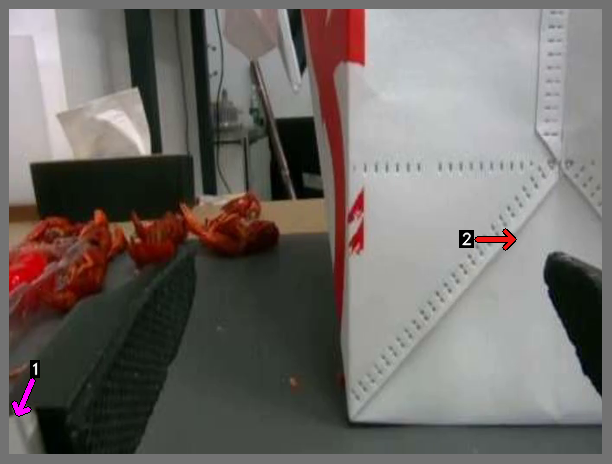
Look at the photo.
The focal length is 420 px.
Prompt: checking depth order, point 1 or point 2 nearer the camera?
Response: point 1

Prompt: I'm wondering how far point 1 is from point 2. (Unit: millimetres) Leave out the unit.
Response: 190

